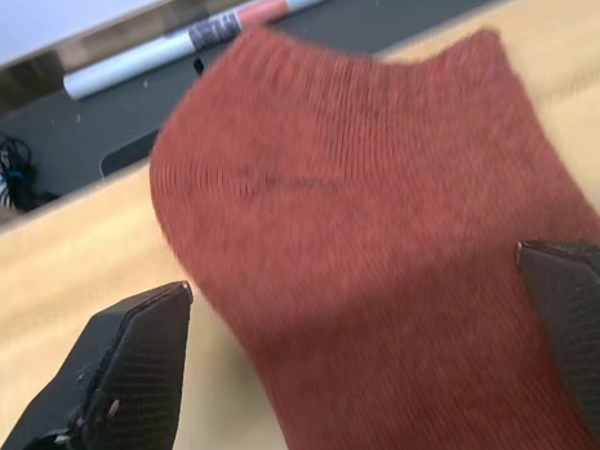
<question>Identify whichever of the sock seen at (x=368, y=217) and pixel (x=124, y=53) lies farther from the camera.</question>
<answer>pixel (x=124, y=53)</answer>
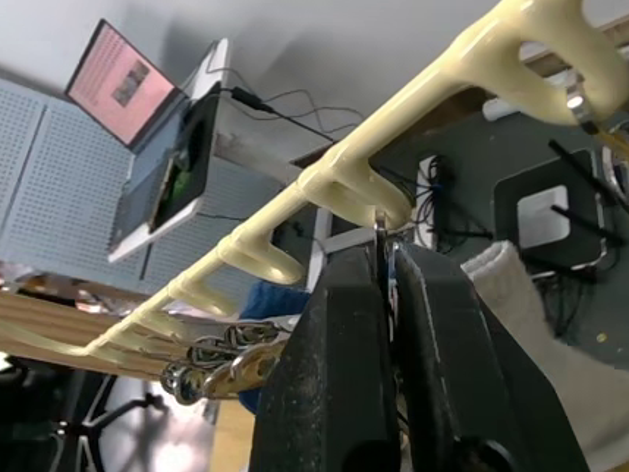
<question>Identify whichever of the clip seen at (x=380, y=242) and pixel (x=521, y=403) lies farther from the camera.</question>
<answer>the clip seen at (x=380, y=242)</answer>
